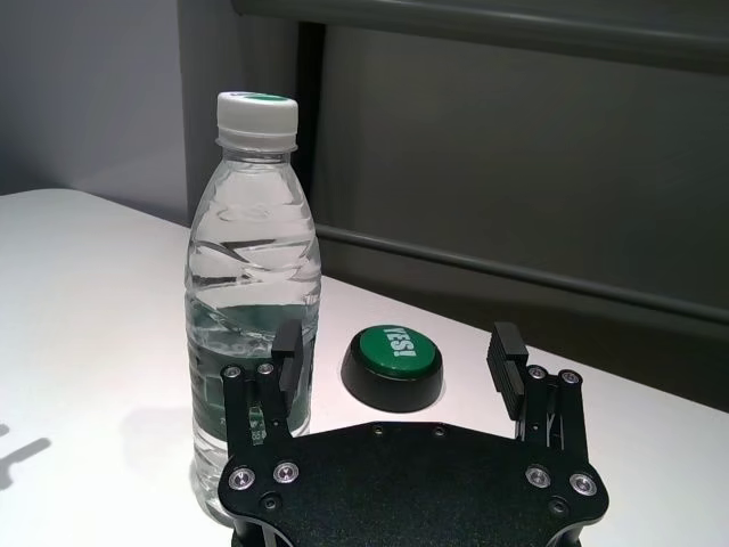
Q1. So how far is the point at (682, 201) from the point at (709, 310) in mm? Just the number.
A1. 180

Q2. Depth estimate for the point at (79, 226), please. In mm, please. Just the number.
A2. 564

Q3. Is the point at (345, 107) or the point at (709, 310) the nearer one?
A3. point at (709, 310)

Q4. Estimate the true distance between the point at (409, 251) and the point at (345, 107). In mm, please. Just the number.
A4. 312

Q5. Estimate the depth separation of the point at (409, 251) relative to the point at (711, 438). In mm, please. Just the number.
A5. 419

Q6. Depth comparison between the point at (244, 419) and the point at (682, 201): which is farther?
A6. point at (682, 201)

